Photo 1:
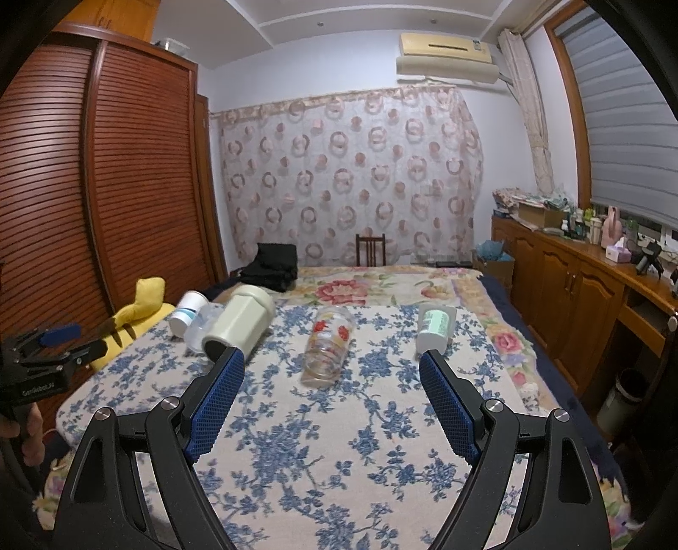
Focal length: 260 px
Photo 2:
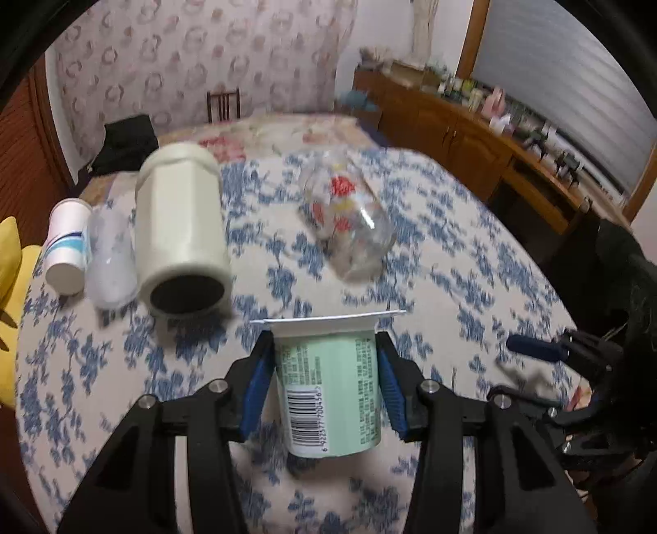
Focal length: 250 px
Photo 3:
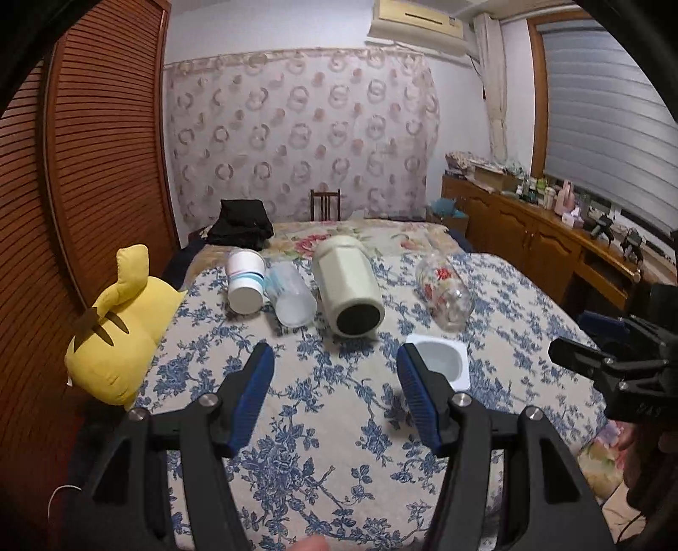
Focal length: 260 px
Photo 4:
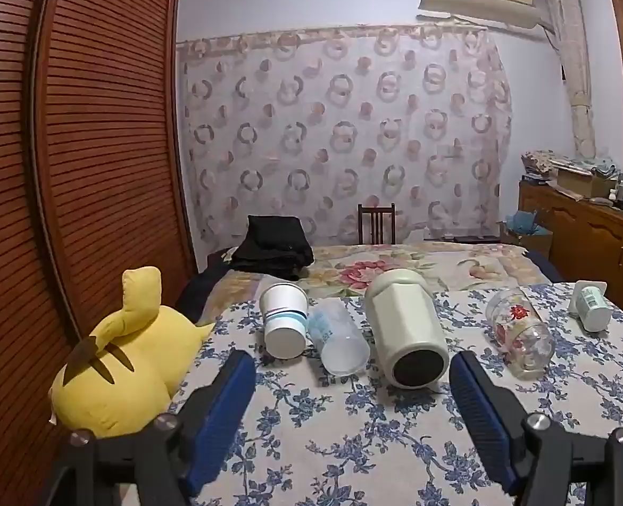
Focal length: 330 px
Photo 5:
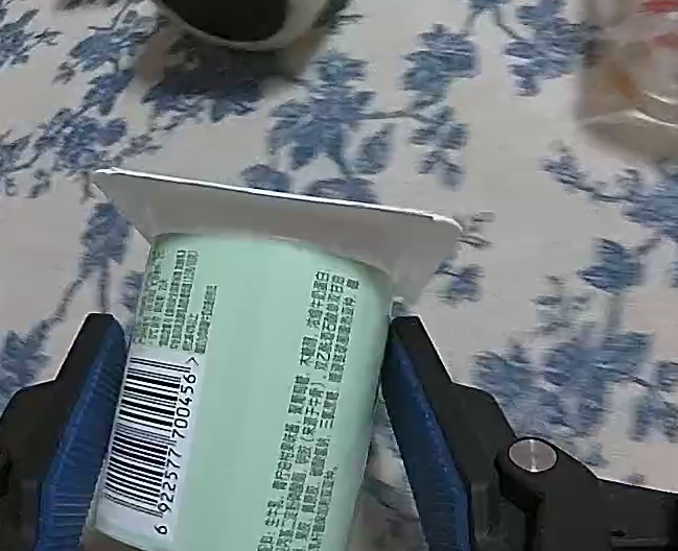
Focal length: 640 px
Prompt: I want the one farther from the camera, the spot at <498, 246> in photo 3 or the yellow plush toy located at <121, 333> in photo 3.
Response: the spot at <498, 246> in photo 3

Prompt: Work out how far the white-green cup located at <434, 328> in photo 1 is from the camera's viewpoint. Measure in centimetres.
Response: approx. 34 centimeters

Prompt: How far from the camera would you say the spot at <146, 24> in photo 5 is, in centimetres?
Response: approx. 23 centimeters

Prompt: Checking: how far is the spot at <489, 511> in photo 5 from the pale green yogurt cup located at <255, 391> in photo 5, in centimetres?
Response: approx. 4 centimeters

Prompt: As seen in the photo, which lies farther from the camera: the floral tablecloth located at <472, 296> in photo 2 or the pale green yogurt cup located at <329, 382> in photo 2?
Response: the floral tablecloth

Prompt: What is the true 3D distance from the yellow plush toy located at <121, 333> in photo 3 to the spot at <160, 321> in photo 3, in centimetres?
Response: approx. 12 centimeters

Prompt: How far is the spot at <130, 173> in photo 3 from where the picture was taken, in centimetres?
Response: approx. 70 centimeters

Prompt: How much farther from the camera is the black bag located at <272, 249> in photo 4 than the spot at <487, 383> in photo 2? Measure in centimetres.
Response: 114 centimeters

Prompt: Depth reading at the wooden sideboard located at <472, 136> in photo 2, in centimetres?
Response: approx. 101 centimeters

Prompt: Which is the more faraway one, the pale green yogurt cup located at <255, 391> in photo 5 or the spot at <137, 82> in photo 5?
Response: the spot at <137, 82> in photo 5

